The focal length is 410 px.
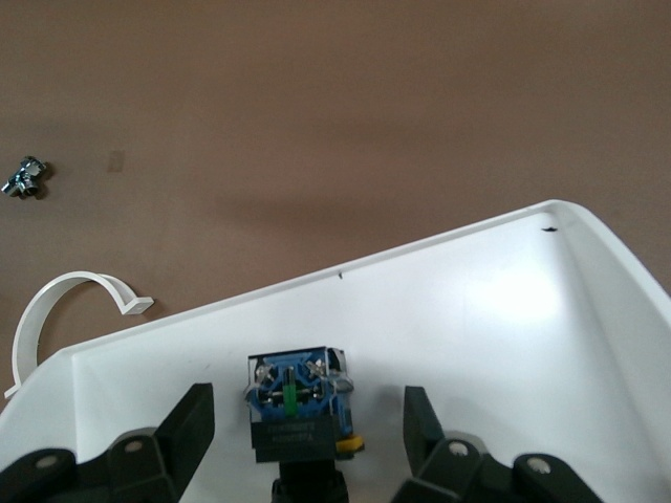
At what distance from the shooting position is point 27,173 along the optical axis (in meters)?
0.526

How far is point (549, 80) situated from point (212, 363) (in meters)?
0.394

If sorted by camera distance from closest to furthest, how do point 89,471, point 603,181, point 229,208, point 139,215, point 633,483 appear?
point 89,471, point 633,483, point 603,181, point 229,208, point 139,215

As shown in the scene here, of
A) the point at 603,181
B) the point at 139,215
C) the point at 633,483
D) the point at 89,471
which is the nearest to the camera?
the point at 89,471

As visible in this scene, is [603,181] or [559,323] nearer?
[559,323]

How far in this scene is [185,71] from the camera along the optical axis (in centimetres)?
50.6

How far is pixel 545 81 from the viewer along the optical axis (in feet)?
1.275

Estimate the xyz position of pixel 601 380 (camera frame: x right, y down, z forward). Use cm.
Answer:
(9.8, 4.8, 15.0)

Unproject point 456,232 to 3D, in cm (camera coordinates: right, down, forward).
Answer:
(5.0, -0.9, 17.3)

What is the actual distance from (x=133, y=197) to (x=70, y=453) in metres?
0.436

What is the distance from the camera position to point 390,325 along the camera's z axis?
0.172 meters

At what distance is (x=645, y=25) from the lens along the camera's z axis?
0.375m

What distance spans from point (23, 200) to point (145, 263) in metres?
0.224

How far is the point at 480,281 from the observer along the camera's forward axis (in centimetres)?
16.7

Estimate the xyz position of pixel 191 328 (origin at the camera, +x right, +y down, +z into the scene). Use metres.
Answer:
(-0.074, 0.038, 0.203)

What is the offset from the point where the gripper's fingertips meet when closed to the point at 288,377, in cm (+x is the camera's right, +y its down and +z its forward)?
(-0.7, -1.4, -1.5)

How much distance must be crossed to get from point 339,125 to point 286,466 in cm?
36.2

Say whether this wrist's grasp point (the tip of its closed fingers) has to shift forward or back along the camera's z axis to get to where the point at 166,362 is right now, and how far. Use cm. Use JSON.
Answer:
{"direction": "forward", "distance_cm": 4.1}

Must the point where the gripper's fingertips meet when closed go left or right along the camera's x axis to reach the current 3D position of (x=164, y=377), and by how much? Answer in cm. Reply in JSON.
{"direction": "left", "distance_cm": 7.7}

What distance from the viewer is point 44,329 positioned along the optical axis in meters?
0.489

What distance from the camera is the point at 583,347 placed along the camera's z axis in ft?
0.504

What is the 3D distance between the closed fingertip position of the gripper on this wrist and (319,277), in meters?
0.053

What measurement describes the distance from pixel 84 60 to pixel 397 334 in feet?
2.029

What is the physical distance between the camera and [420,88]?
42.0 cm

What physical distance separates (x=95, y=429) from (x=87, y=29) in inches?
23.05

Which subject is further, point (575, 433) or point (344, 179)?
point (344, 179)
